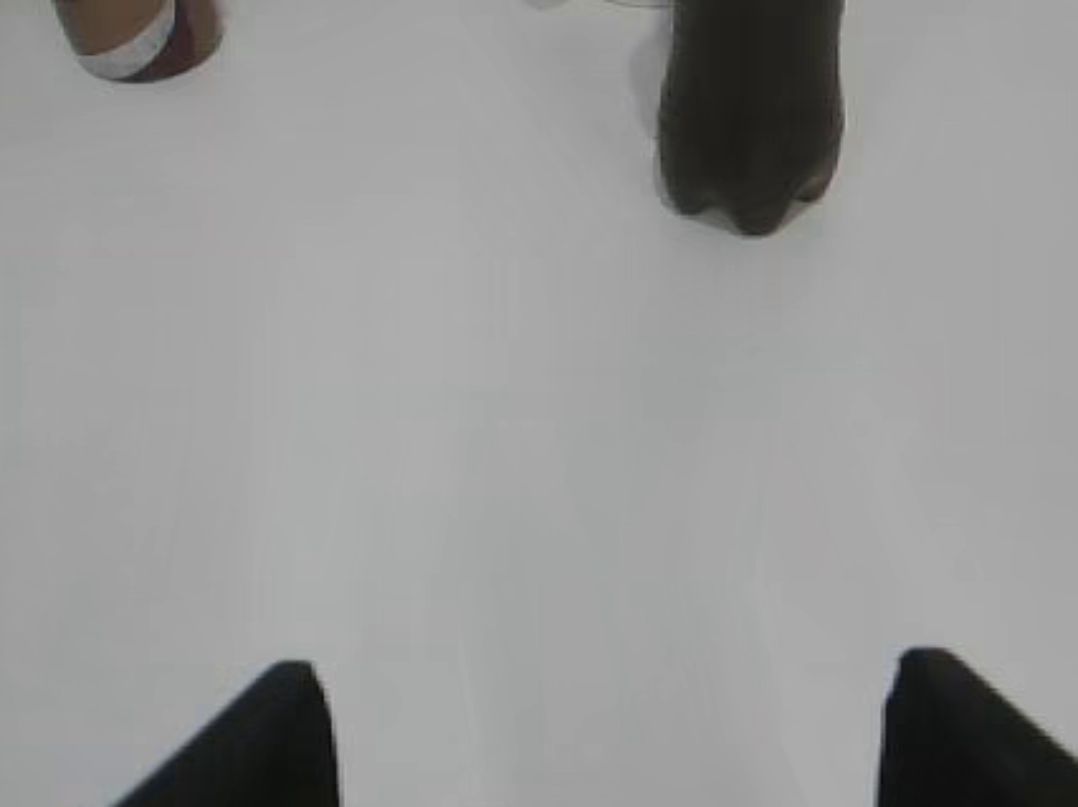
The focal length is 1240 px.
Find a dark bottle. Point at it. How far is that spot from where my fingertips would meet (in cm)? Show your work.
Where the fingertips would meet: at (613, 755), depth ≈ 12.1 cm
Dark bottle: at (752, 110), depth ≈ 36.6 cm
Forward = object depth - fingertip depth = 36.6 - 12.1 = 24.5 cm
Right of the fingertips ≈ 3.9 cm
Down from the fingertips ≈ -13.9 cm
Straight-line distance = sqrt(forward^2 + right^2 + down^2) = sqrt(24.5^2 + 3.9^2 + (-13.9)^2) = 28.4 cm
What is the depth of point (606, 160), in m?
0.422
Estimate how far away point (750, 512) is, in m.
0.336
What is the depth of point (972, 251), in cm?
39.2
